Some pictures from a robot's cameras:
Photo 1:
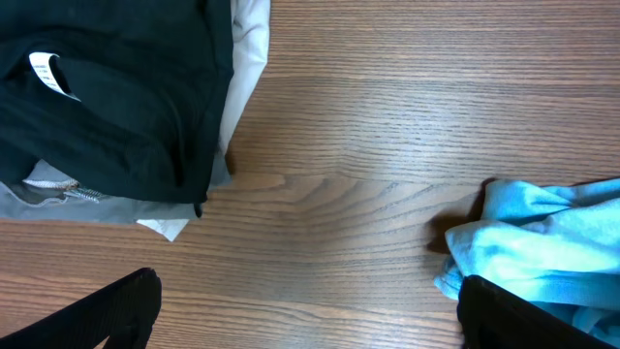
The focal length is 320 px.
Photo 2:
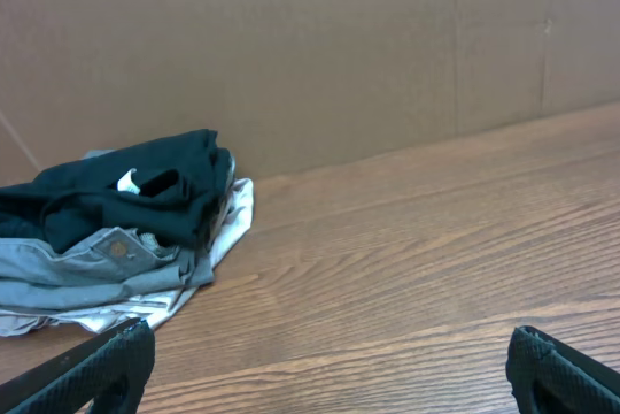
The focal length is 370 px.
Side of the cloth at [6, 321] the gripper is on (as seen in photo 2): right
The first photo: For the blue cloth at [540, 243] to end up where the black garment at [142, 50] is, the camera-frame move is 28 cm to the left, 13 cm up and 4 cm back.
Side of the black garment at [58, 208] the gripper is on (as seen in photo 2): right
